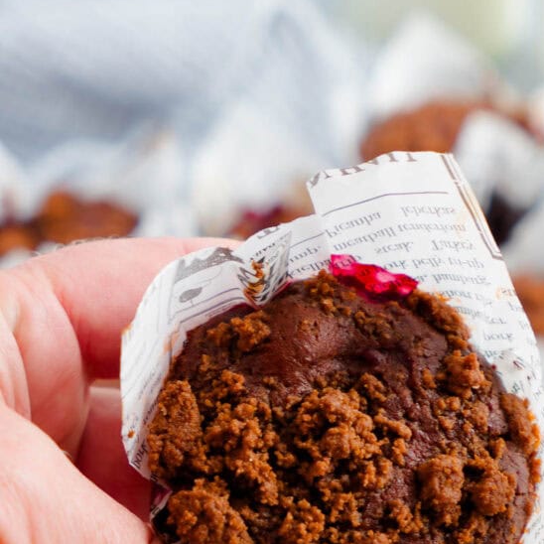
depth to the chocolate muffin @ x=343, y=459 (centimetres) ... 27.5
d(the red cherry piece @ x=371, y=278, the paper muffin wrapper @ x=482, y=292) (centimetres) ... 2.0
